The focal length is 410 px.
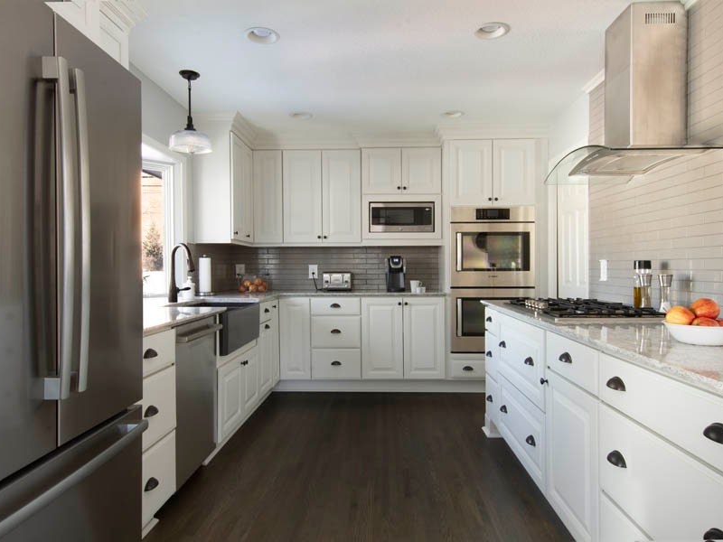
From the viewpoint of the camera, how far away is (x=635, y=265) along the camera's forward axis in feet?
7.12

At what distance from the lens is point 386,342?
380 centimetres

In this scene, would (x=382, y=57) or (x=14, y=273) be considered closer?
(x=14, y=273)

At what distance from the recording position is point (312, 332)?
383 centimetres

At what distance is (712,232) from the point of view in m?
1.78

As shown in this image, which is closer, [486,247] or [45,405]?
[45,405]

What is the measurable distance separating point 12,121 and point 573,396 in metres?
1.94

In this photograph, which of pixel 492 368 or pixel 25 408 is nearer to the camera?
pixel 25 408

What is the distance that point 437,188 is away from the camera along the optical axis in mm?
3981

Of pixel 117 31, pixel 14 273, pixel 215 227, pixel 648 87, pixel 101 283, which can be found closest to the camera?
pixel 14 273

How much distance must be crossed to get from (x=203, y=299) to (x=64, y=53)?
2.35 metres

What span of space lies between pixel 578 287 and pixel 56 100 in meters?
3.29

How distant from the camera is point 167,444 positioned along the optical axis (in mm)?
1910

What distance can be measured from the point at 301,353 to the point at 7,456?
3.00m

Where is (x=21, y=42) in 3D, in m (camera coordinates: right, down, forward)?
(-0.72, -0.49, 0.88)

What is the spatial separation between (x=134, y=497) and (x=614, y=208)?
2.89 meters

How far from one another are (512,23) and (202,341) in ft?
7.86

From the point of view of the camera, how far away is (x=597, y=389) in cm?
145

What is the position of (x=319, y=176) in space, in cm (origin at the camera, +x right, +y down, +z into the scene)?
(-41, -93, 406)

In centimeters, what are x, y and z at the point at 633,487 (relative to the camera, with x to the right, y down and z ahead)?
(82, 65, 123)

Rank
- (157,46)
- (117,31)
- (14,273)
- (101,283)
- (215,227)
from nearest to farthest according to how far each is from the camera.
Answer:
(14,273)
(101,283)
(117,31)
(157,46)
(215,227)

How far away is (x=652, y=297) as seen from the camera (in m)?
2.15

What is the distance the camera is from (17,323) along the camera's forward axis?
2.86 feet
